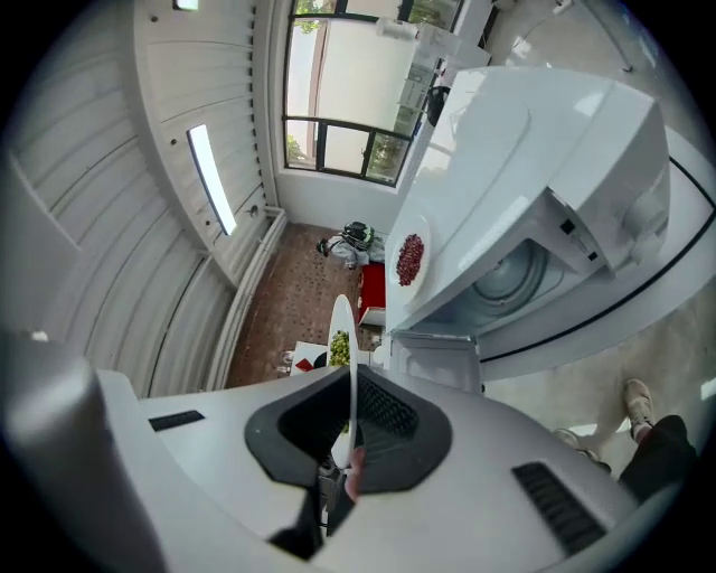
Find how much deeper the spot at pixel (308, 178) is than the spot at pixel (503, 321) in this image. Tell me briefly.
Something like 7.9 feet.

Any idea how far the spot at pixel (308, 178) is from the spot at pixel (503, 321)? Answer in a sentence.
They're about 11.1 feet apart.

What is the direct line distance between the spot at pixel (323, 166) and the spot at pixel (425, 276)? Tell me briefly.
Straight line: 11.3 feet.

Give me the depth of the spot at pixel (323, 166). Answer in a sentence.
It's roughly 9.0 feet from the lens.

Could you estimate how far the spot at pixel (265, 360) is from the camera? Tell me briefly.
Close to 7.0 feet.

In this picture, how far from the camera is the spot at pixel (435, 317)? Tell me briefly.
1.2 feet or so.

What distance is the spot at pixel (425, 276) from the camera at? Tell me briefly.
0.7 feet from the camera.

depth of the spot at pixel (317, 153)
Tell me briefly.
Maybe 8.3 feet.

